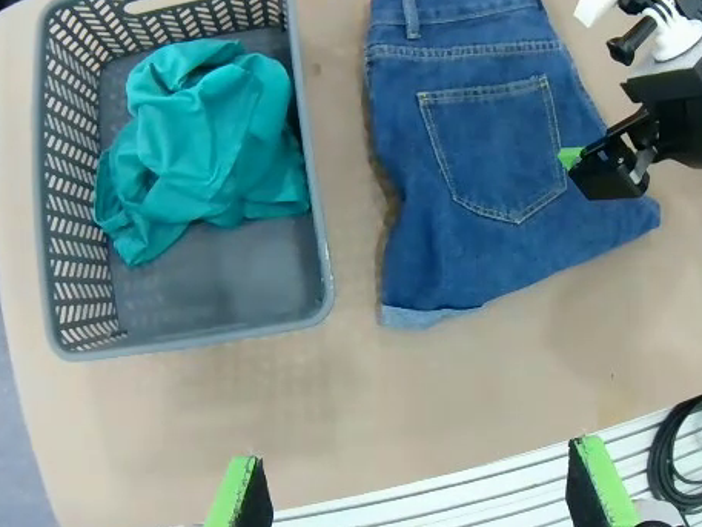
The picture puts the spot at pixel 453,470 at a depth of 49.5 centimetres.
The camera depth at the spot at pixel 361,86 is 51.6 centimetres.
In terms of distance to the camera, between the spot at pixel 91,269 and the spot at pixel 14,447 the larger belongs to the spot at pixel 14,447.
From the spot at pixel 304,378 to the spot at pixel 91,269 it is 21.7 centimetres.
